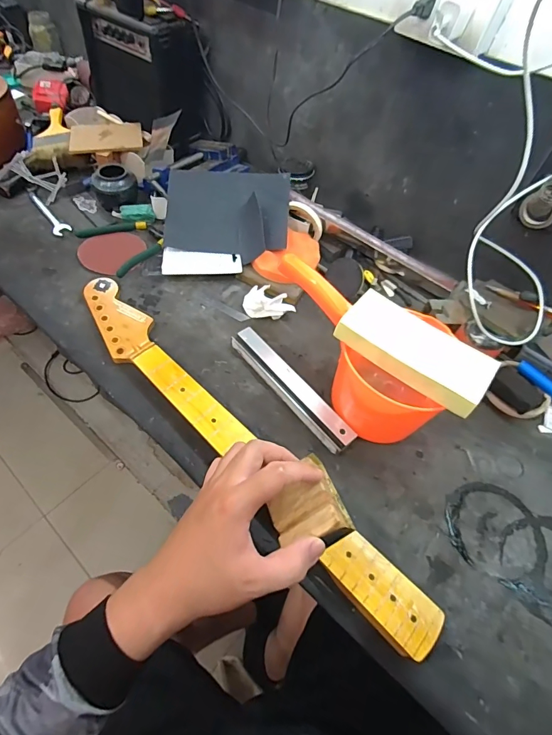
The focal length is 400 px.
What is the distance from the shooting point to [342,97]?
681 millimetres

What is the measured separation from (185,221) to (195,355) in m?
0.285

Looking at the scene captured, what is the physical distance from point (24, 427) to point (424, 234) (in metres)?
1.297

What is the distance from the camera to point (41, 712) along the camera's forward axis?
12.08 inches

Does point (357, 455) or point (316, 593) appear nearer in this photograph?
point (316, 593)

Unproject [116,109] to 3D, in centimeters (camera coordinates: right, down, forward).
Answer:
(-37.2, -60.4, 87.0)

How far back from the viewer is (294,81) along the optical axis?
0.723 meters

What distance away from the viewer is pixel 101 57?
806 millimetres

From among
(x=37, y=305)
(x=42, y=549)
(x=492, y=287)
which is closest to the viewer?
(x=37, y=305)

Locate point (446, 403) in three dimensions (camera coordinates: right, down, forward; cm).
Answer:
(18.5, 3.7, 45.8)

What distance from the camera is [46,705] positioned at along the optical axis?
0.309 m

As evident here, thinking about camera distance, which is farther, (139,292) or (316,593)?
(139,292)

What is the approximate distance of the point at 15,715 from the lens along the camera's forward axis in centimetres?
30.8

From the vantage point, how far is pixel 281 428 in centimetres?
55.7

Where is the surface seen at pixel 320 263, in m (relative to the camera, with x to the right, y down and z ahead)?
(0.080, -0.194, 0.733)

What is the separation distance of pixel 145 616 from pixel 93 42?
1048mm

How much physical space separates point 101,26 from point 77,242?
46.6cm

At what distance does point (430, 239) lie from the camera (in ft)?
2.428

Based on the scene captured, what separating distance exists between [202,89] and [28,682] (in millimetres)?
1012

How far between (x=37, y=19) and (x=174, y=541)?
1.408m

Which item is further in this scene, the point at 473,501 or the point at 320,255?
the point at 320,255

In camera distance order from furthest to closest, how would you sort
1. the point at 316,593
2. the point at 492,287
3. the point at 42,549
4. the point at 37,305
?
the point at 42,549 > the point at 492,287 > the point at 37,305 > the point at 316,593

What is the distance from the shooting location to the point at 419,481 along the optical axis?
0.546 m
